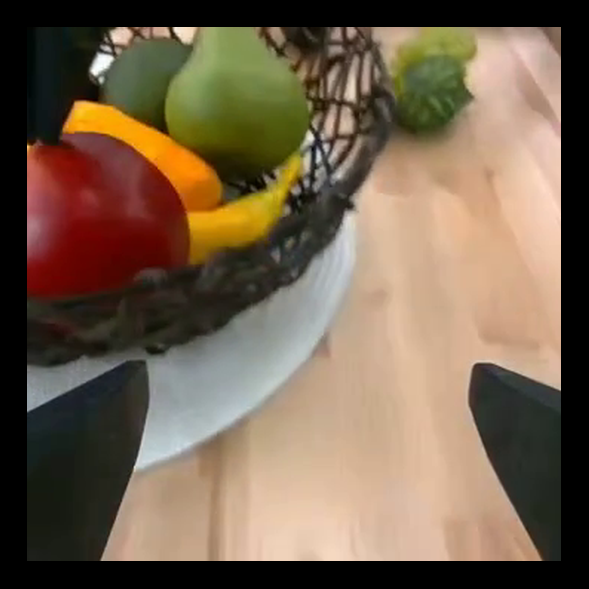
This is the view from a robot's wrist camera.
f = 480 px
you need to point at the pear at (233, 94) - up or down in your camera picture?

up

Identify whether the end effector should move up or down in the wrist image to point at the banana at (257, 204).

up

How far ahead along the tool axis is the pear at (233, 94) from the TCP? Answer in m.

0.172

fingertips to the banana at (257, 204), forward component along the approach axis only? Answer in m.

0.165

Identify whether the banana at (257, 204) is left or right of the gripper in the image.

left

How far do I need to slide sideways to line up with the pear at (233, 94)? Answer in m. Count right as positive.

-0.029

